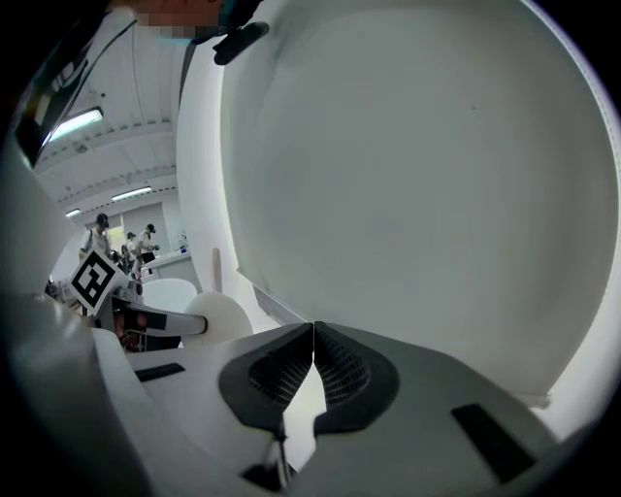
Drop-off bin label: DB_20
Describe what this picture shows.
A fisheye view over a gripper with black ribbed fingertips faces a large plain pale surface, with a few people in a bright room in the background at left.
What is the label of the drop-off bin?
DB_20
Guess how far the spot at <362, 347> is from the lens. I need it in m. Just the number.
0.068
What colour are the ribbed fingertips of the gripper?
Black
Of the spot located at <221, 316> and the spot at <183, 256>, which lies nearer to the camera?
spot located at <221, 316>
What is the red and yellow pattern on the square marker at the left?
The marker's pattern is black and white, not red and yellow.
